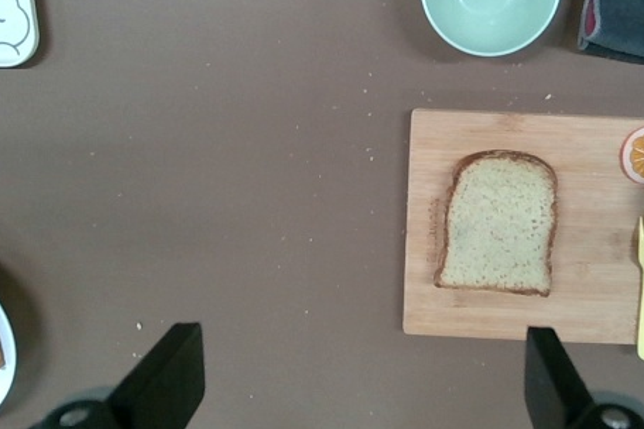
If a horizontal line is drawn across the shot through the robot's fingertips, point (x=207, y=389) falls below it.
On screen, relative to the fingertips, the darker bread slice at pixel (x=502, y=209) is higher.
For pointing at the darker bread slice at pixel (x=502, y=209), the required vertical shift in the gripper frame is down.
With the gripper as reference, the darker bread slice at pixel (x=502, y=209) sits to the right.
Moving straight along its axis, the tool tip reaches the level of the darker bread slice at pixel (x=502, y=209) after 0.37 m.
